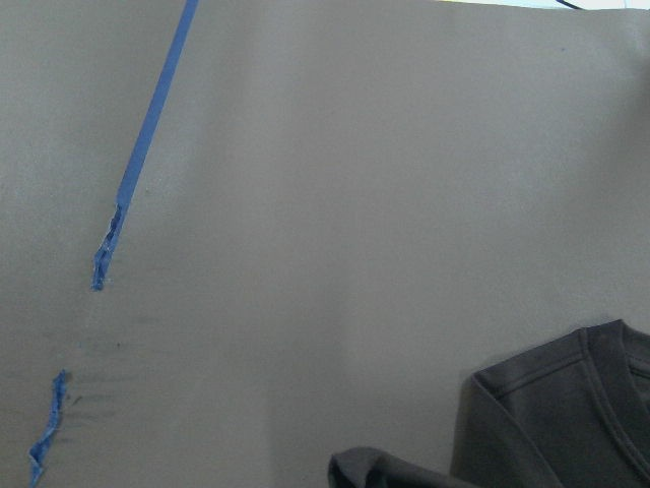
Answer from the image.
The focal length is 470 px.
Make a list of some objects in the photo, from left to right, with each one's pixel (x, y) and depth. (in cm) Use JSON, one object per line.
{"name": "blue tape strip", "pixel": [38, 452], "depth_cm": 23.5}
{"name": "blue tape strip", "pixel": [103, 257], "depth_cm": 27.8}
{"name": "dark gray shirt", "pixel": [571, 411], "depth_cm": 23.7}

